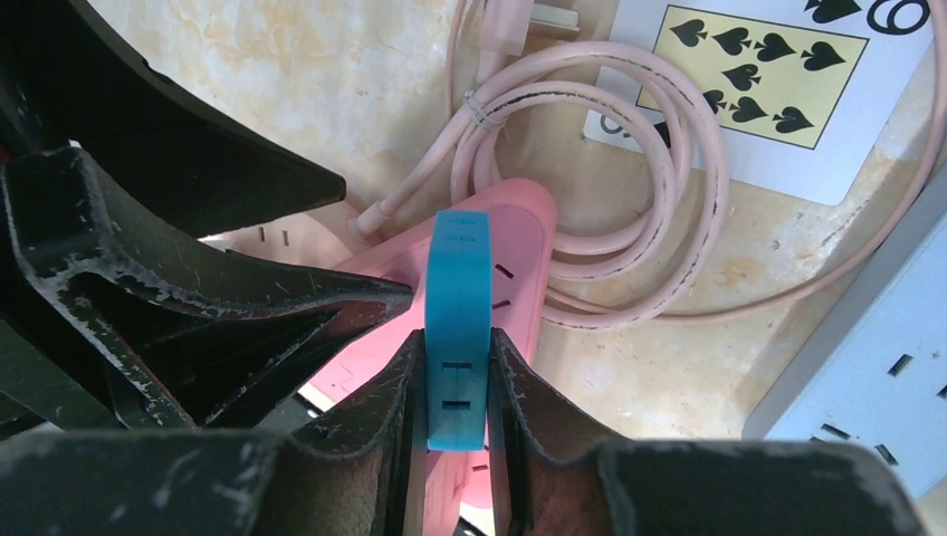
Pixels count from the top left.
Which way, right or left in the image, would the white adapter be shoved if the pale blue power strip were pushed straight into it?
Answer: right
To bring the pale blue power strip into the middle of the view after focusing on the white adapter, should I tell the operator to pan left or right?
Answer: left
If the photo is revealed on screen with a downward wipe, which of the white adapter or the pale blue power strip shows up first?
Answer: the pale blue power strip
Using top-left origin pixel coordinates, which of the white adapter or the pale blue power strip has the minimum vertical coordinate?
Answer: the pale blue power strip
